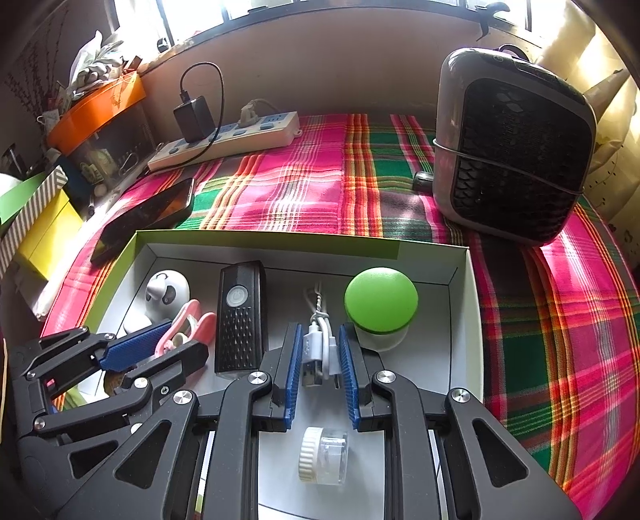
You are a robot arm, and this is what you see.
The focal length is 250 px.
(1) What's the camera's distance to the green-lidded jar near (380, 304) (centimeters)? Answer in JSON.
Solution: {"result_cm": 10}
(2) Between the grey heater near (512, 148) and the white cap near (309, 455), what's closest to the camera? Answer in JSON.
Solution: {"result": "white cap"}
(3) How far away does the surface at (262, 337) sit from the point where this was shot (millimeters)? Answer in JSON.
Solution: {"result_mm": 114}
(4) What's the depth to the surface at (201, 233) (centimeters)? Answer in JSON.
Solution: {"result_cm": 15}
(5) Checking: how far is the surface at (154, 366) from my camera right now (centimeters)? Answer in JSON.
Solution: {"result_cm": 9}
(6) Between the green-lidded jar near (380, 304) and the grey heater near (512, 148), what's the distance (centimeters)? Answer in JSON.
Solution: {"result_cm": 12}
